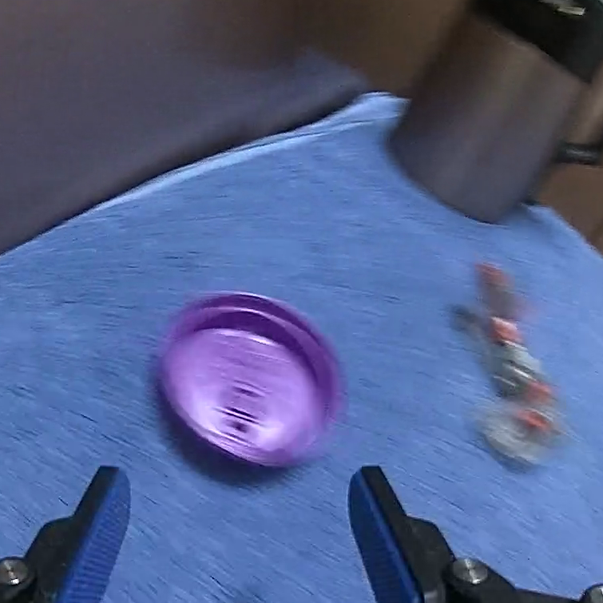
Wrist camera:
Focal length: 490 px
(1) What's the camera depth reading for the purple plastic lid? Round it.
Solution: 9 in
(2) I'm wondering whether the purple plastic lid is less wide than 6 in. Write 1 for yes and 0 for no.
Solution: 1
